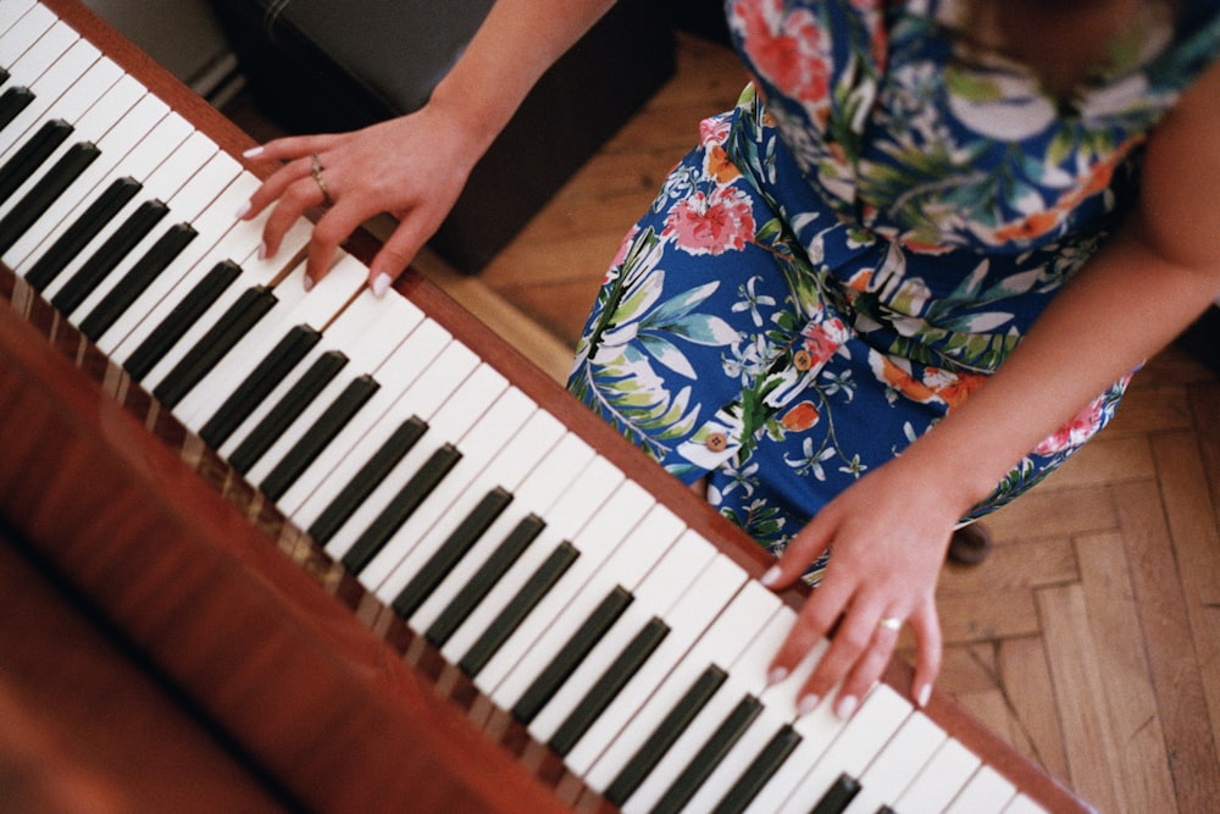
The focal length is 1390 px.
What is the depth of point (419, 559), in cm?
80.3
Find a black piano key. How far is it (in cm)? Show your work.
Position in the image: (571, 654)
Edges: (517, 719), (626, 590)
Size in the image = √((626 − 517)² + (719 − 590)²) = 169 px
Actual size ≈ 9.5 cm
Distance from the camera = focal length × actual size / size in the image = 1390 × 9.5 / 169 = 78.1 cm
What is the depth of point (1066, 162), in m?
0.756
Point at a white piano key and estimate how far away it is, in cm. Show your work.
Position in the image: (665, 657)
Edges: (575, 771), (733, 564)
Size in the image = √((733 − 575)² + (771 − 564)²) = 260 px
Actual size ≈ 14.7 cm
Distance from the camera = focal length × actual size / size in the image = 1390 × 14.7 / 260 = 78.6 cm
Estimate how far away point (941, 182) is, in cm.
78.9
